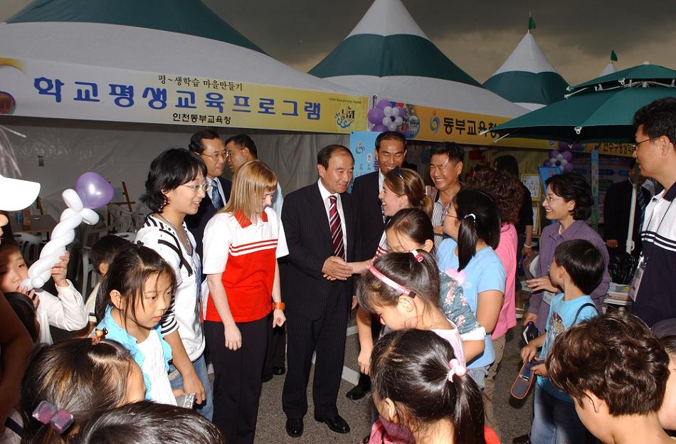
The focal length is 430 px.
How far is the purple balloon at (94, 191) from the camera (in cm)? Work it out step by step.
Edges: (74, 189), (113, 189)
Physical size: about 20.3 cm
Size in pixels = 113 - 74 = 39 px
Depth = focal length * physical size / size in pixels = 430 * 20.3 / 39 = 223.8 cm
